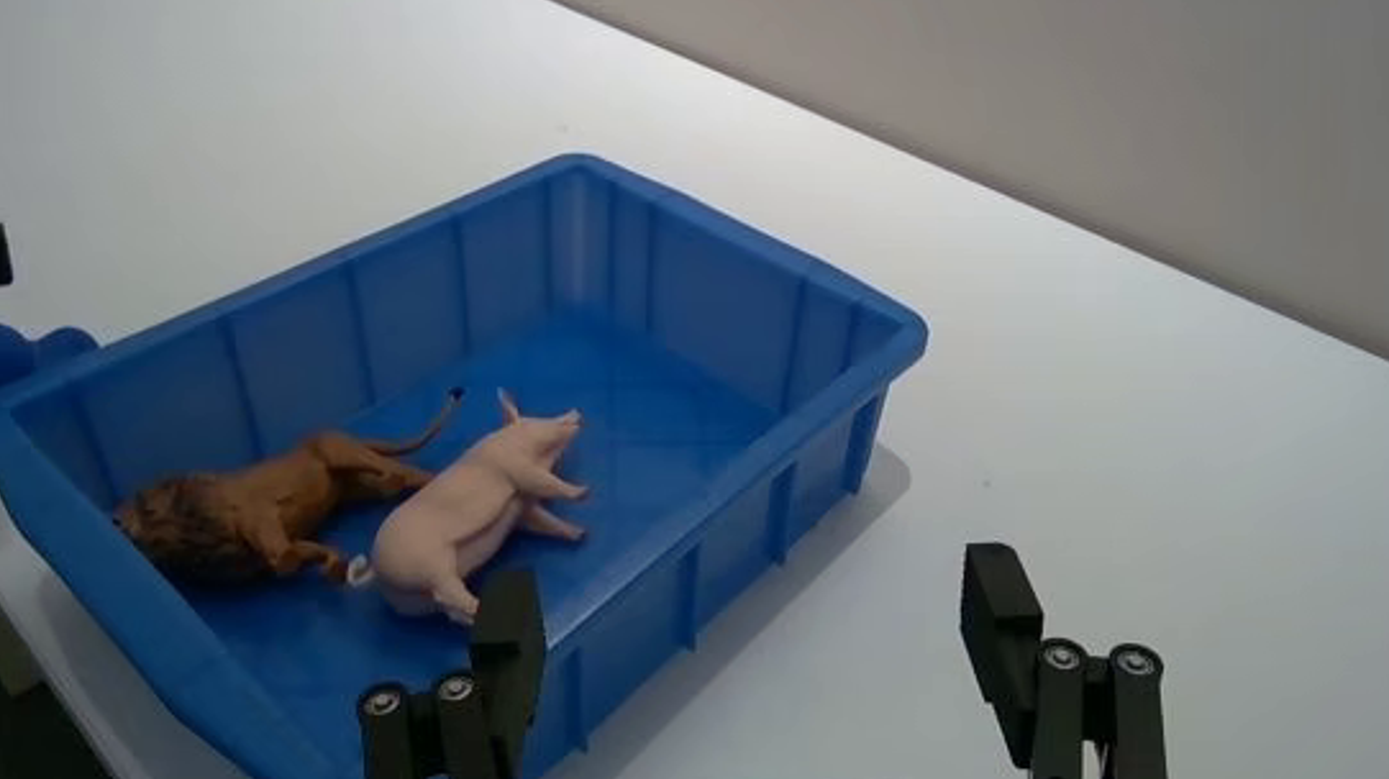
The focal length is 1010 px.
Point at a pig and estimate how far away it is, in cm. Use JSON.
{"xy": [447, 531], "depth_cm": 31.5}
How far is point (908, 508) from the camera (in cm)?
38.1
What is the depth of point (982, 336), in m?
0.474
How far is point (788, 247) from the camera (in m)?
0.386
